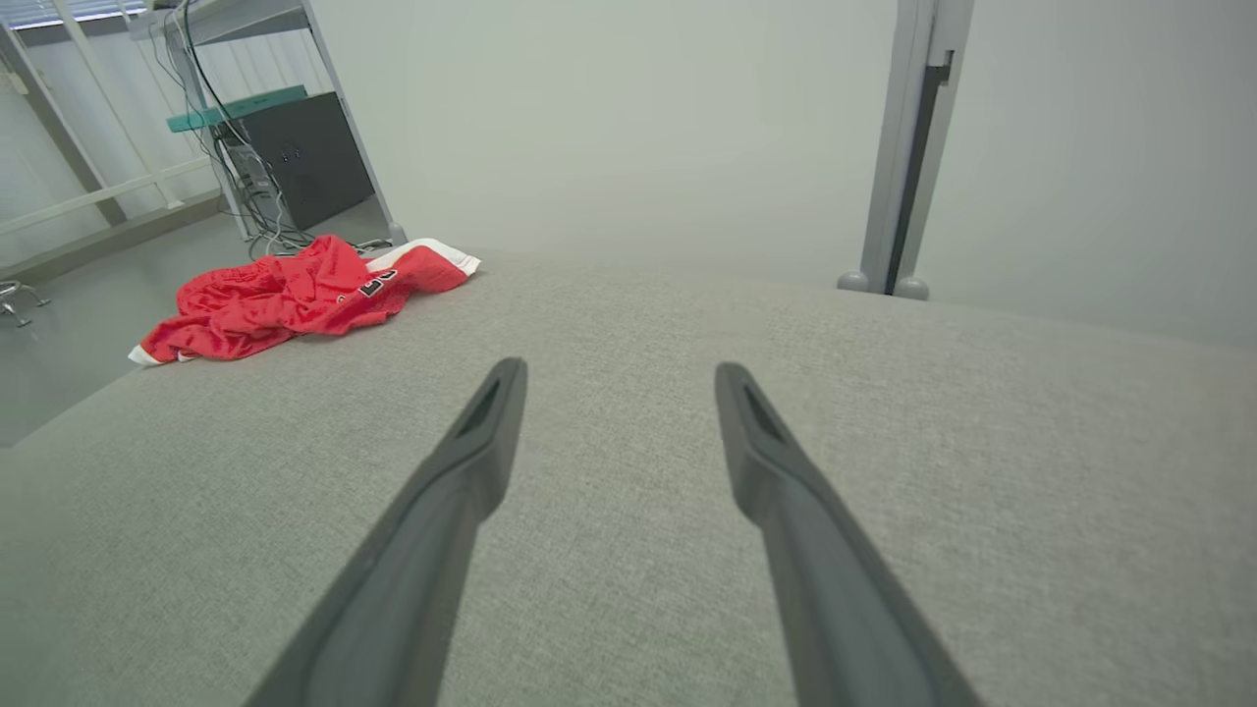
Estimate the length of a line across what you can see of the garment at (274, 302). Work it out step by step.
Physical size ≈ 29.1 cm
Edge pixels: (143, 340), (444, 253)
Apparent size = √((444 - 143)² + (340 - 253)²) = 313 px
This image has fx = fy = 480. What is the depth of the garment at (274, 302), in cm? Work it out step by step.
Depth = focal length × physical size / apparent size = 480 × 29.1 / 313 = 44.6 cm
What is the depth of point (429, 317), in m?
0.411
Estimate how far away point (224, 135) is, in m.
1.802
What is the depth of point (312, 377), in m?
0.358
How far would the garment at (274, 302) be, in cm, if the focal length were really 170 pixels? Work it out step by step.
Depth = focal length × physical size / apparent size = 170 × 29.1 / 313 = 15.8 cm
